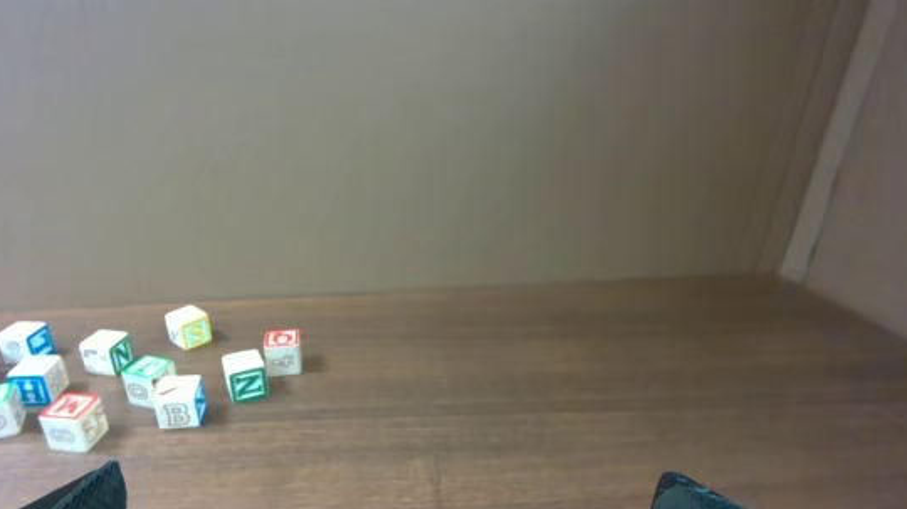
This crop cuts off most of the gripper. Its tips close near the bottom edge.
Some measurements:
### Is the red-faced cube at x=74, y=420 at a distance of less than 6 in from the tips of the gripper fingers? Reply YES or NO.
NO.

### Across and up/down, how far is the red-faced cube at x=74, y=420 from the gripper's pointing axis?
Left 8.8 in; down 6.5 in.

